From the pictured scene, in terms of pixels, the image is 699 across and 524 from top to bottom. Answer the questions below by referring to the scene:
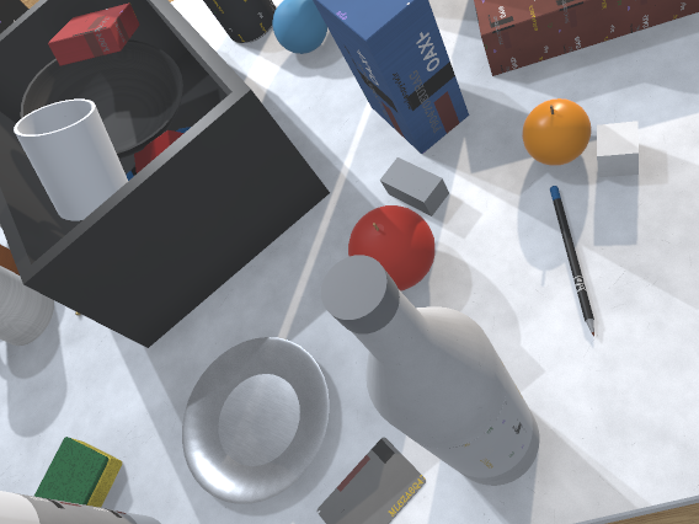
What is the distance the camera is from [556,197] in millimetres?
581

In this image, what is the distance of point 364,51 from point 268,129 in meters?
0.112

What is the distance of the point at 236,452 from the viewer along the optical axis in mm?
594

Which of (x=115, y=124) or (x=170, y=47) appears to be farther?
(x=170, y=47)

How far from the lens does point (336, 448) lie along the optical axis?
1.847ft

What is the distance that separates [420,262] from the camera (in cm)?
56.0

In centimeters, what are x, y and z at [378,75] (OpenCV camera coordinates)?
(2.6, -16.9, 58.5)

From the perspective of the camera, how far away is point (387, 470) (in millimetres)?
536

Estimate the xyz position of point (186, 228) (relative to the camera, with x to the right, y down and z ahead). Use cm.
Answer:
(-15.6, -3.2, 61.6)

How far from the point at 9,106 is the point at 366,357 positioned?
578mm

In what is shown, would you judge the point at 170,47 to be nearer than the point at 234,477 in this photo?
No

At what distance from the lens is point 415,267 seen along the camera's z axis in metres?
0.558

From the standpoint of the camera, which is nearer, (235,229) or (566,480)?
(566,480)

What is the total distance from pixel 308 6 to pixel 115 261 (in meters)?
0.379

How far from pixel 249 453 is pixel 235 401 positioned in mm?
54

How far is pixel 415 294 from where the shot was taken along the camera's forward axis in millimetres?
601

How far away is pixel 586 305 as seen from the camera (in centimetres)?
52.7
